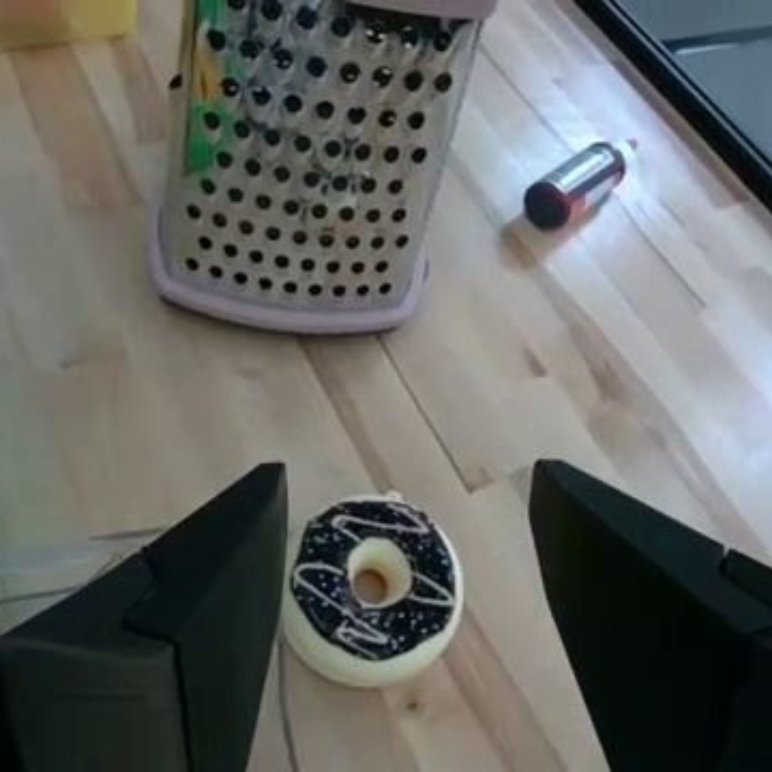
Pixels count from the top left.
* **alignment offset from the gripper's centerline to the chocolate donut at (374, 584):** 0.004 m to the left, 0.138 m down
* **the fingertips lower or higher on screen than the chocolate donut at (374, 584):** higher
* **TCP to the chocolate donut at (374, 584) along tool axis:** 0.163 m
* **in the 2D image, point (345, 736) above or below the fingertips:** below
